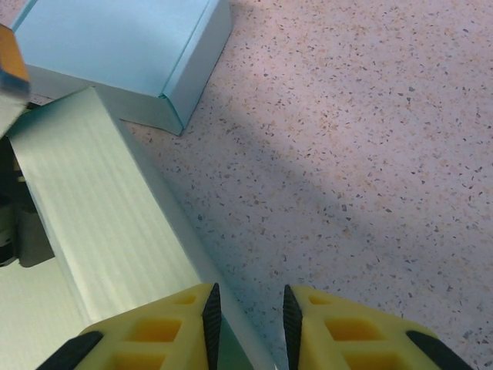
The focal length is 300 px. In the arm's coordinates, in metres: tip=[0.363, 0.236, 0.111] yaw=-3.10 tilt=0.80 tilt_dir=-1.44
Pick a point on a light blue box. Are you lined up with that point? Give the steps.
Light blue box: at (124, 55)
Where the gripper would land, going straight down: (267, 297)
Offset right in the image ≈ -0.092 m
Offset up in the image ≈ 0.160 m
Image right, in the arm's axes = (cos(yaw), sin(yaw)) = (cos(-3.10), sin(-3.10)) = (-0.999, -0.042)
Image up, in the arm's axes = (-sin(yaw), cos(yaw)) = (0.042, -0.999)
Move = offset right × image right + offset up × image up = -0.092 × (-0.999, -0.042) + 0.160 × (0.042, -0.999) = (0.099, -0.156) m
New position = tip + move = (0.363, 0.236) + (0.099, -0.156) = (0.462, 0.080) m
Distance to move = √(0.099² + (-0.156)²) = 0.185 m
Lined up (within 0.02 m)? 0.185 ≥ 0.02, so no
